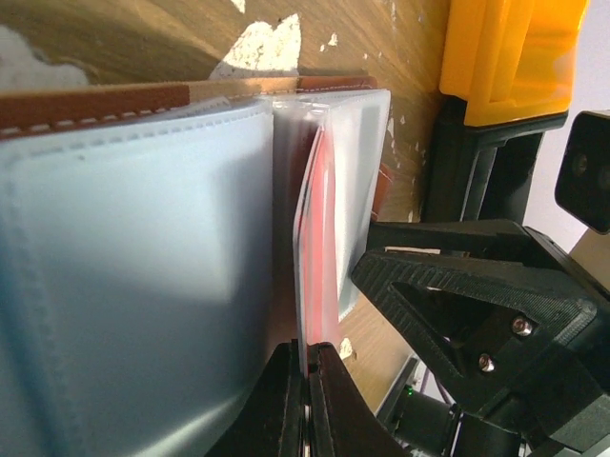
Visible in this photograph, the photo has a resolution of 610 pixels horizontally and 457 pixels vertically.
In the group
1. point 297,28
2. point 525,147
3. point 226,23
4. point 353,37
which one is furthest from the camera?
point 525,147

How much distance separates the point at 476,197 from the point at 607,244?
13.0cm

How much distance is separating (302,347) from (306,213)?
32 mm

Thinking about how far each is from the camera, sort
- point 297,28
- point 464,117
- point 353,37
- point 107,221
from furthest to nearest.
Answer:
1. point 464,117
2. point 353,37
3. point 297,28
4. point 107,221

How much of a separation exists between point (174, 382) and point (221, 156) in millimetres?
44

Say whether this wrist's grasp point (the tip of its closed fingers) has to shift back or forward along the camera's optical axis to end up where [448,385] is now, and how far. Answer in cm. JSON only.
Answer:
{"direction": "forward", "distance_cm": 5.5}

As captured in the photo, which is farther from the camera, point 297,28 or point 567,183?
point 567,183

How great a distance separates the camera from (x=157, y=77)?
6.3cm

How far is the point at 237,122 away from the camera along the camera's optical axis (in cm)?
7.2

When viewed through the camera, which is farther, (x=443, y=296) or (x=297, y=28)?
(x=443, y=296)

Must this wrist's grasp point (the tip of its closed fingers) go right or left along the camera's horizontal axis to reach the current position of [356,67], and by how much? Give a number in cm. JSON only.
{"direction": "right", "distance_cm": 1.8}

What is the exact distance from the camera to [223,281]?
3.07 inches

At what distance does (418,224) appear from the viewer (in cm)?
17.3

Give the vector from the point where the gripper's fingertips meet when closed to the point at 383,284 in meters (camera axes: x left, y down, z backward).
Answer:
(-0.030, -0.014, -0.051)

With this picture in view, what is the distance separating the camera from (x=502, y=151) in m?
0.391

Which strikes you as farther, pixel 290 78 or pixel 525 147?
pixel 525 147

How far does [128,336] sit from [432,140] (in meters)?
0.267

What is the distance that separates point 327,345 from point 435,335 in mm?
82

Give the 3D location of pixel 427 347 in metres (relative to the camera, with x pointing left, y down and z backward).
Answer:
(-0.050, 0.047, -0.150)

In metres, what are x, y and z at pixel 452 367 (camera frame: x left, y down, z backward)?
(-0.059, 0.054, -0.148)

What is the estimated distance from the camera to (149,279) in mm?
61

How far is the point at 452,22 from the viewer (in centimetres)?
22.4

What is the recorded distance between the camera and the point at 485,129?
0.233m

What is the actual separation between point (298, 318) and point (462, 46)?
213 millimetres

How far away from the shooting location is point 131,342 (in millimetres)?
61

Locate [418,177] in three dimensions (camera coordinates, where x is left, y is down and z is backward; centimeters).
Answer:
(-8.4, -4.0, -27.3)

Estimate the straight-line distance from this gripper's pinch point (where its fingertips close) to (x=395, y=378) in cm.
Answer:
40.9
